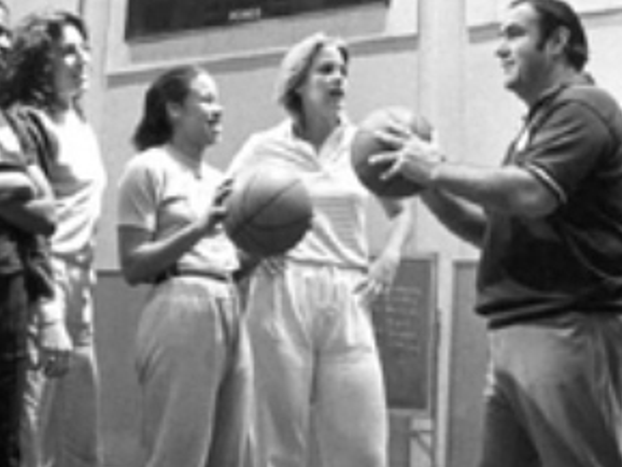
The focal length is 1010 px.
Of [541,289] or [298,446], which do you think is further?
[298,446]

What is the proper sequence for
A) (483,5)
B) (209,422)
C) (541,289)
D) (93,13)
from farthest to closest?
(93,13) → (483,5) → (209,422) → (541,289)

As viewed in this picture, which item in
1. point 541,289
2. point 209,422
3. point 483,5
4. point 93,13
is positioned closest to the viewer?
point 541,289

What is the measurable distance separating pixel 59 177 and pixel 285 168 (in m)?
0.69

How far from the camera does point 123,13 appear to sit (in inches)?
406

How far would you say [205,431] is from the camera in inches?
111

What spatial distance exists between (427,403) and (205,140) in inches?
166

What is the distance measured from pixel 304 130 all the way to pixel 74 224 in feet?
2.75

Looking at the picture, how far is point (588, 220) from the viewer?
2.39 m

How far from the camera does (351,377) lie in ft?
9.89

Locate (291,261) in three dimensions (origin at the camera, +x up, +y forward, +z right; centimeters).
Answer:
(-9, 312, -6)

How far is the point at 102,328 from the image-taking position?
9652 mm

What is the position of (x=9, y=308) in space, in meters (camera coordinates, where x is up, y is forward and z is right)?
(-0.19, 2.48, -0.75)

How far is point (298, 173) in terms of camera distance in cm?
321

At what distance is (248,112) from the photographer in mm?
9305

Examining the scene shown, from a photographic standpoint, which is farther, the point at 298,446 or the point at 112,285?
the point at 112,285

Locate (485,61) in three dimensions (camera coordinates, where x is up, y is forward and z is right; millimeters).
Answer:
(1427, 8487, 1436)

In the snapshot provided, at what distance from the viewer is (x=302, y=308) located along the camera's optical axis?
3.05m

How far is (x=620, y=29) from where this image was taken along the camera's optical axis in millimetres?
8055

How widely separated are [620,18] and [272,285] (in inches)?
231

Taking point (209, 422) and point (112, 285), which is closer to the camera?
point (209, 422)

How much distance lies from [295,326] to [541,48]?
107 centimetres

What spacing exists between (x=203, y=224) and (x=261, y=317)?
0.39m
